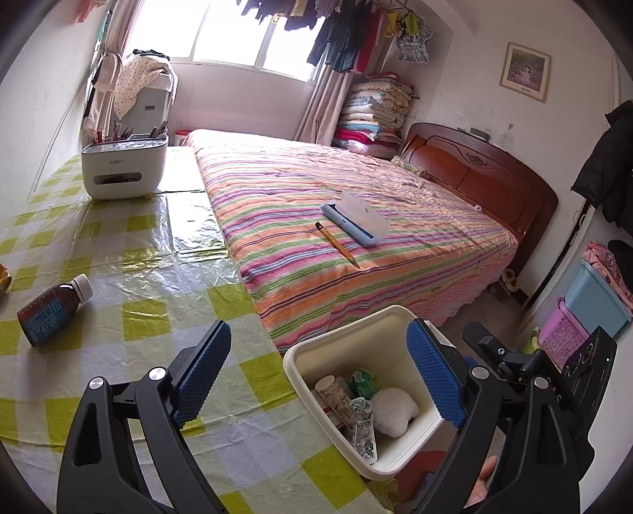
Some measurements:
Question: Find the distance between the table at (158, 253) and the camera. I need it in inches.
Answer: 12.0 inches, roughly.

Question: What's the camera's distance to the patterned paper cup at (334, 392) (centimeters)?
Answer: It's about 27.2 centimeters away.

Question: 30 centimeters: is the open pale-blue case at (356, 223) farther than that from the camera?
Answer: yes

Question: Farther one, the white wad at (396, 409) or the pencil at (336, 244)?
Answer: The pencil, it's more distant.

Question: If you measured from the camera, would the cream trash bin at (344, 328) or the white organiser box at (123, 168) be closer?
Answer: The cream trash bin, by the look of it.

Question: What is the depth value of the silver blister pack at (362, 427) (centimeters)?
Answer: Looks like 24.8 centimeters.

